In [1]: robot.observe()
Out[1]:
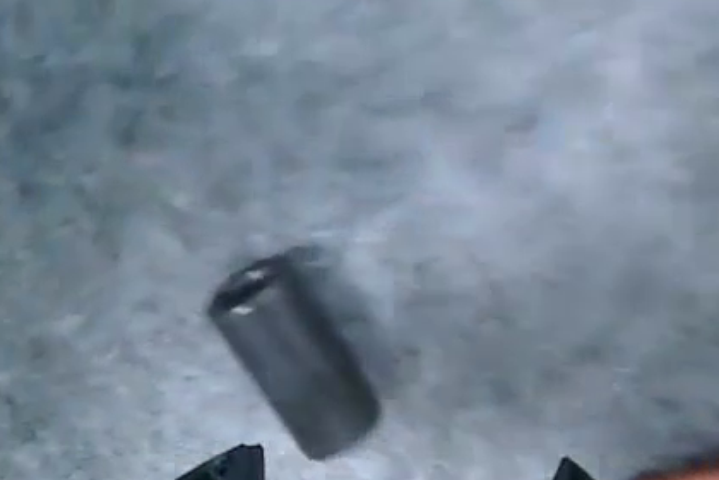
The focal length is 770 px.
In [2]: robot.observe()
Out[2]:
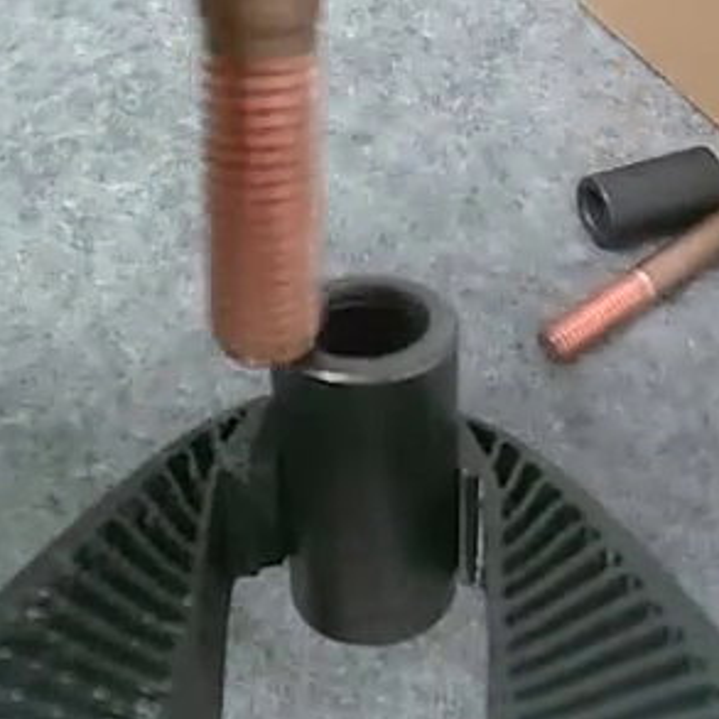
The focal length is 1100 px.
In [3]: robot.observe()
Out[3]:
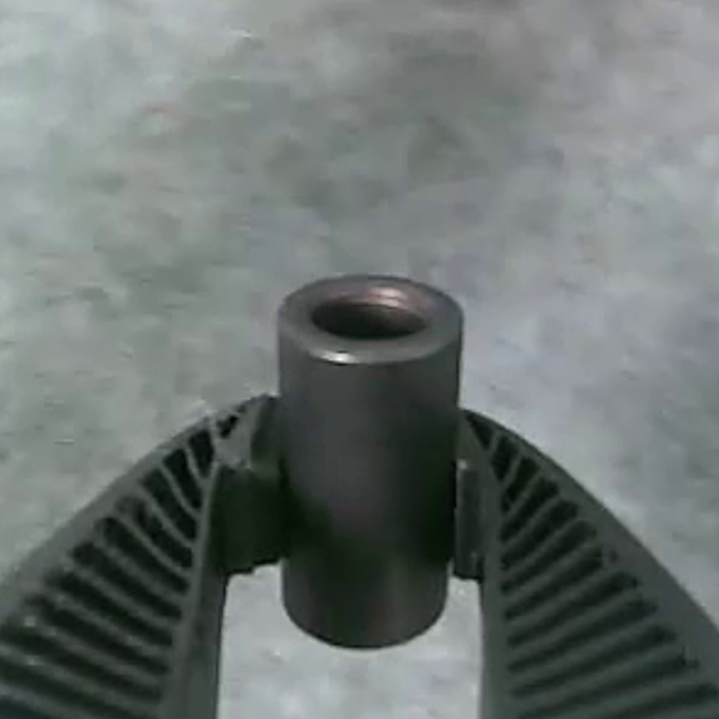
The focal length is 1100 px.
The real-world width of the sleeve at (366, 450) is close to 19 millimeters.
